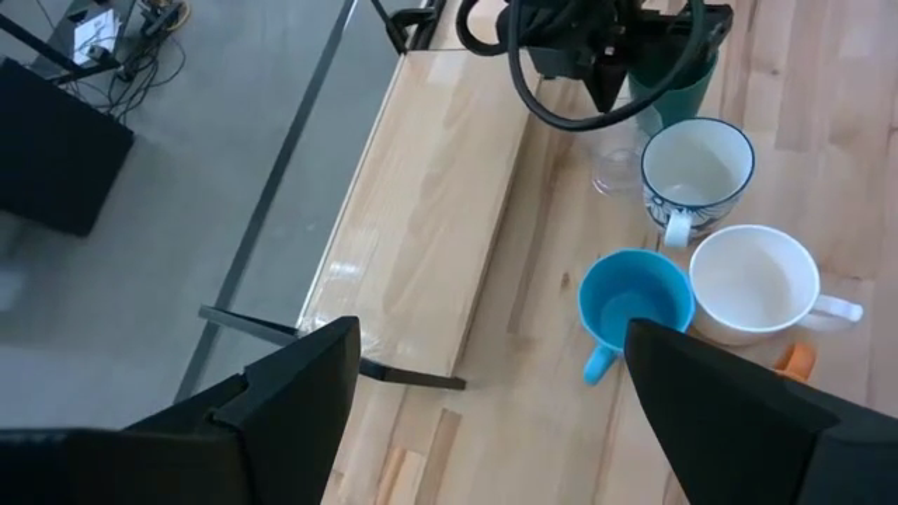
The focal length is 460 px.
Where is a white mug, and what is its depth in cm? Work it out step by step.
Position in the image: (752, 267)
Opposite edges: (764, 227), (779, 328)
Size in the image = √((779 - 764)² + (328 - 227)²) = 102 px
True size ≈ 7.9 cm
Distance from the camera = focal length · true size / size in the image = 460 · 7.9 / 102 = 35.6 cm
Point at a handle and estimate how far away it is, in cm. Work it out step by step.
Position in the image: (604, 357)
Opposite edges: (585, 382), (609, 348)
Size in the image = √((609 - 585)² + (382 - 348)²) = 42 px
True size ≈ 3.5 cm
Distance from the camera = focal length · true size / size in the image = 460 · 3.5 / 42 = 38.3 cm
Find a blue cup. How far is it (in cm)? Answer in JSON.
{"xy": [634, 286], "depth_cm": 43.2}
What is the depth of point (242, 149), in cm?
205.7
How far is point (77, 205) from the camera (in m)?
2.162
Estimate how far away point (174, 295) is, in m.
1.906
